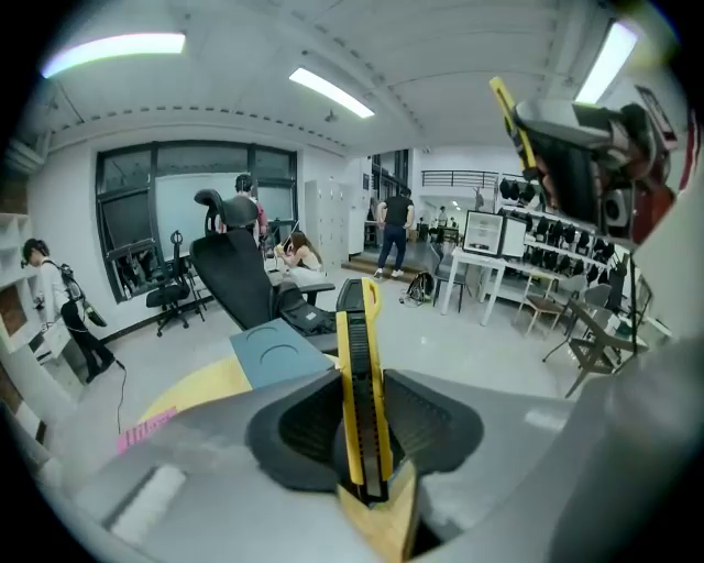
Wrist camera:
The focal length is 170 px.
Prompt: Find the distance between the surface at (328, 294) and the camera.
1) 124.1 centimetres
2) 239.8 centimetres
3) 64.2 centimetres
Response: 2) 239.8 centimetres

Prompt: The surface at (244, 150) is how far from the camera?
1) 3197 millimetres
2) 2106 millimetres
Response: 2) 2106 millimetres

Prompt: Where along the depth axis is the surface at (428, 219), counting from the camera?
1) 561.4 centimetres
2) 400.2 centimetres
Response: 1) 561.4 centimetres

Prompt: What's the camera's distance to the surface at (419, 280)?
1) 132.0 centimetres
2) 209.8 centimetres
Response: 2) 209.8 centimetres

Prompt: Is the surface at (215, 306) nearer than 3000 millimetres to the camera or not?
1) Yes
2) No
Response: 1) Yes

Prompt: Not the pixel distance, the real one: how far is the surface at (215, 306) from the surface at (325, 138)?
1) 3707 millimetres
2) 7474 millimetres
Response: 1) 3707 millimetres

